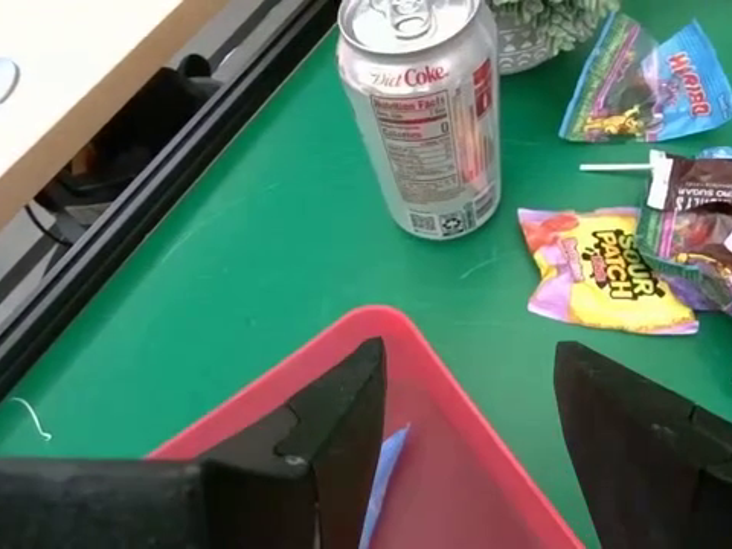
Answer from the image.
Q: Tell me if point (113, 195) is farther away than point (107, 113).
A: yes
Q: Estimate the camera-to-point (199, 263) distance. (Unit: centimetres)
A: roughly 31.1 cm
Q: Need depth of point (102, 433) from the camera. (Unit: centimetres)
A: roughly 27.4 cm
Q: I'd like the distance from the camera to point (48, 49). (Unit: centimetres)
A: roughly 43.7 cm
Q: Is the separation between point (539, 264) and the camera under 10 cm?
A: no
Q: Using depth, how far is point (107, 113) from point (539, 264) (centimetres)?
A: roughly 35.4 cm
